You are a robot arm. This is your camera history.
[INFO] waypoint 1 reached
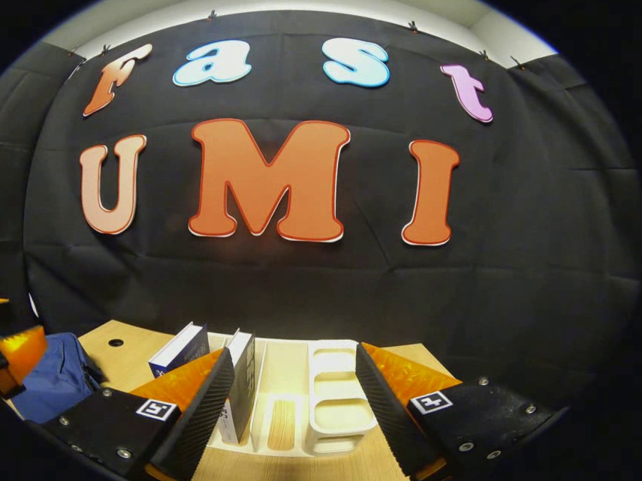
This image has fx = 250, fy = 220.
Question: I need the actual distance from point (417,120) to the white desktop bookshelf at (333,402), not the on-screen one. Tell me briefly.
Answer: Best guess: 72.0 cm.

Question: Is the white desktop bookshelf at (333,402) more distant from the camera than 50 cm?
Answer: nope

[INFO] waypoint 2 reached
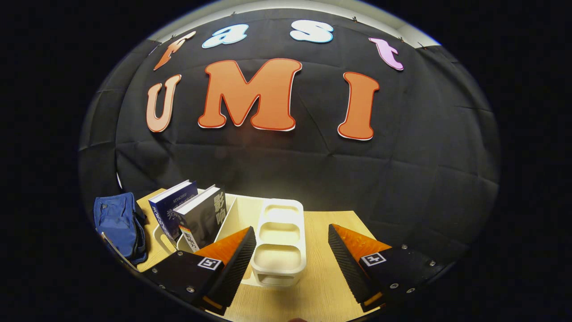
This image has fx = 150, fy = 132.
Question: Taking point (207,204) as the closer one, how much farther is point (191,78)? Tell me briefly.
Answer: By about 12.5 cm.

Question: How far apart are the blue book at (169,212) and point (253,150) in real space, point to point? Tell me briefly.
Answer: About 34.8 cm, straight-line.

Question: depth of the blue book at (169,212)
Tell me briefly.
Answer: Depth: 21.0 cm.

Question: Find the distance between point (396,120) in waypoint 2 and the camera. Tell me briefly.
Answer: About 44.0 cm.

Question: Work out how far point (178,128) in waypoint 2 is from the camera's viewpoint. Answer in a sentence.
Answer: It's about 44.5 cm away.

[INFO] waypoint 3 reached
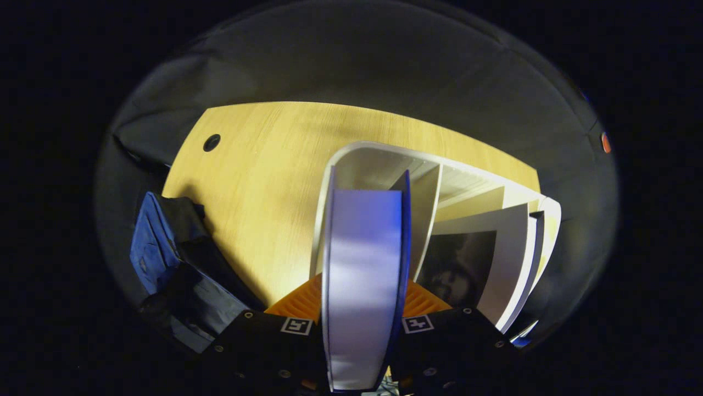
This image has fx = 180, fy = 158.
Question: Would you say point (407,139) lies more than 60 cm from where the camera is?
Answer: nope

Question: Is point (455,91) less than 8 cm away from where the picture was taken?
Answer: nope

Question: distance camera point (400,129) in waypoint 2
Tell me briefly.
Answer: Maybe 44.8 cm.

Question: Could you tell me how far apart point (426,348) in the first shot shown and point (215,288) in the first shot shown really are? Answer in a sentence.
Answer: They're about 67.5 cm apart.

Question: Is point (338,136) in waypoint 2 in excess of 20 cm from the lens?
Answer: yep

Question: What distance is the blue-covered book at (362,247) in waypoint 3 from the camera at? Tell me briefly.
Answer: About 8.8 cm.

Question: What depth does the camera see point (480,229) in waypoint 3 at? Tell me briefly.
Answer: Somewhere near 10.4 cm.

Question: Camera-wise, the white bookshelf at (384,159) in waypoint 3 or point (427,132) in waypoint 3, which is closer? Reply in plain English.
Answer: The white bookshelf at (384,159) in waypoint 3, by the look of it.

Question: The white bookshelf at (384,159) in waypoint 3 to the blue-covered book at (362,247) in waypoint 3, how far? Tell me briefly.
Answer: Around 9.0 cm, point to point.

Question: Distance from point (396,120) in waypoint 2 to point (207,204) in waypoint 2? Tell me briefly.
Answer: 70.5 cm or so.

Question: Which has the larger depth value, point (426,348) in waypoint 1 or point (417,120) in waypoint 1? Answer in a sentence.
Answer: The more distant is point (426,348) in waypoint 1.

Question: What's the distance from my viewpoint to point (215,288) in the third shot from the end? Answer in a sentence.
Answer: Its depth is about 55.1 cm.

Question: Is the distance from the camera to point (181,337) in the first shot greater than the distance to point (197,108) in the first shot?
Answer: nope

